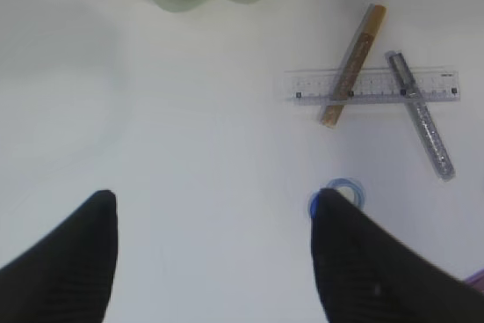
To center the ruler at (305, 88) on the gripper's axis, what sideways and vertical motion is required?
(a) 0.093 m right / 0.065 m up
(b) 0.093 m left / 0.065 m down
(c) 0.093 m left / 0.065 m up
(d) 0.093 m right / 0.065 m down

d

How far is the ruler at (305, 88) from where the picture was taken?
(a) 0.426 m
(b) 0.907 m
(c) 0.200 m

a

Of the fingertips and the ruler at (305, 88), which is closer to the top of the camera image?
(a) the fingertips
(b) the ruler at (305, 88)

b

